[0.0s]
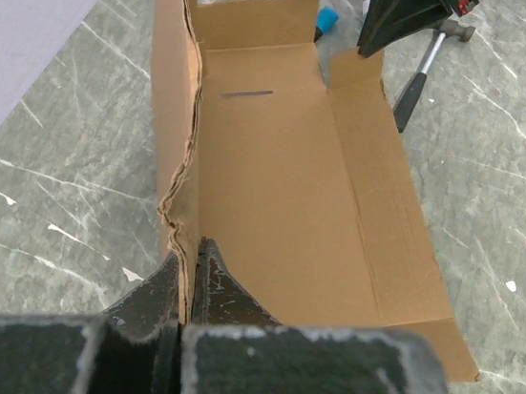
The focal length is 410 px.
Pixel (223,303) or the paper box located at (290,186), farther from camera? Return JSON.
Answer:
{"answer": "paper box located at (290,186)"}
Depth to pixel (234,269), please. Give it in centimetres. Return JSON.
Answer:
{"answer_cm": 38.2}
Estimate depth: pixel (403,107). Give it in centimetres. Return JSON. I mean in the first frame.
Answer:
{"answer_cm": 49.4}
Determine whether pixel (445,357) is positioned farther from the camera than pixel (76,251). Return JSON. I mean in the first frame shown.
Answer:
{"answer": false}
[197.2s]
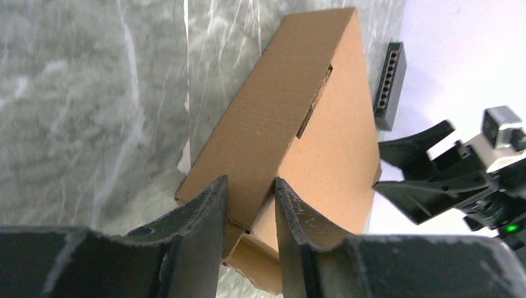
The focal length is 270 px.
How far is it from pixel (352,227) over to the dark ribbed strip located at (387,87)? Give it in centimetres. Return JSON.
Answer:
{"answer_cm": 33.6}
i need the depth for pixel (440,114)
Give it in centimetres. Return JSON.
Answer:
{"answer_cm": 62.7}
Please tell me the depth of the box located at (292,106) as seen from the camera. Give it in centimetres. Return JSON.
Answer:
{"answer_cm": 17.2}
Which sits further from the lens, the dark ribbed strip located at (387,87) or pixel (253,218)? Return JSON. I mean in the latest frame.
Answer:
{"answer": "dark ribbed strip located at (387,87)"}
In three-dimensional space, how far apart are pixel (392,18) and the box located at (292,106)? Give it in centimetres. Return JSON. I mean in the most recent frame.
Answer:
{"answer_cm": 48.0}
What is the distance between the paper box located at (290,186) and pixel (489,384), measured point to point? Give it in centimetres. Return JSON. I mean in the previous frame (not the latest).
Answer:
{"answer_cm": 25.5}
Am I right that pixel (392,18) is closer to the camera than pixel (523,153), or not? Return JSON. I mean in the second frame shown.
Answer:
{"answer": false}
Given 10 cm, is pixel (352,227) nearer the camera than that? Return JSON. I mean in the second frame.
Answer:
{"answer": false}
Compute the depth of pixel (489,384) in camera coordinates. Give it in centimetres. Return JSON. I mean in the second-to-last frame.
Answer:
{"answer_cm": 39.6}
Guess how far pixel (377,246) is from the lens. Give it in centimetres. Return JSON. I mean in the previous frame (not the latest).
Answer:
{"answer_cm": 40.1}
